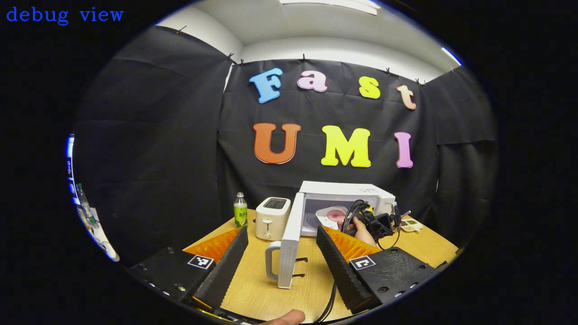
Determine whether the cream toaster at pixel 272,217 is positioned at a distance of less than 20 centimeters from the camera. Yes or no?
no

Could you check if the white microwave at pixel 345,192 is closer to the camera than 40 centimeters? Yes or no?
no

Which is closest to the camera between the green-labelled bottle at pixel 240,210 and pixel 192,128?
the green-labelled bottle at pixel 240,210

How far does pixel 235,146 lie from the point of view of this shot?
88.0 centimeters

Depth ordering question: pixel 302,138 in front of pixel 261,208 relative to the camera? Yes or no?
no

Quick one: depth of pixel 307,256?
41.1 centimeters

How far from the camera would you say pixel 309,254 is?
42.4 centimeters

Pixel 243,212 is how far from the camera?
55.0 centimeters

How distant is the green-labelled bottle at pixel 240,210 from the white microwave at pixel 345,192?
42.8 centimeters

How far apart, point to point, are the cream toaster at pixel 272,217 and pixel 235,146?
59.5 centimeters

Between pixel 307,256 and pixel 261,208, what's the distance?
27.0 centimeters

